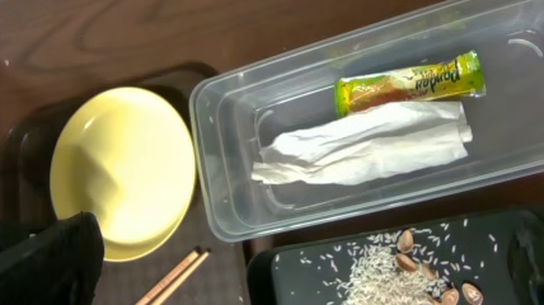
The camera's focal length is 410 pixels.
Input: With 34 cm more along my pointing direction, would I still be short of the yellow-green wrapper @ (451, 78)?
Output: no
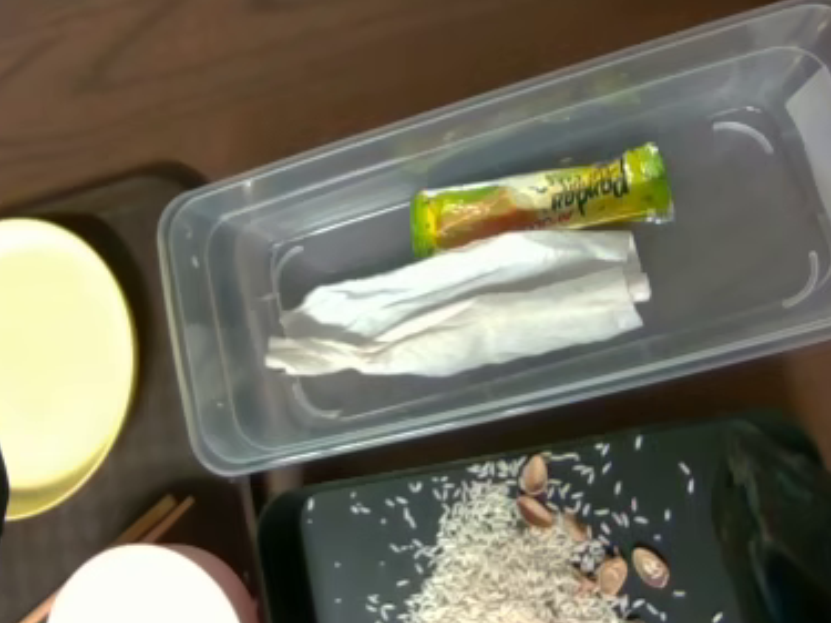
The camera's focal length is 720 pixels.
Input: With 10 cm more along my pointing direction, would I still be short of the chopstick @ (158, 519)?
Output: yes
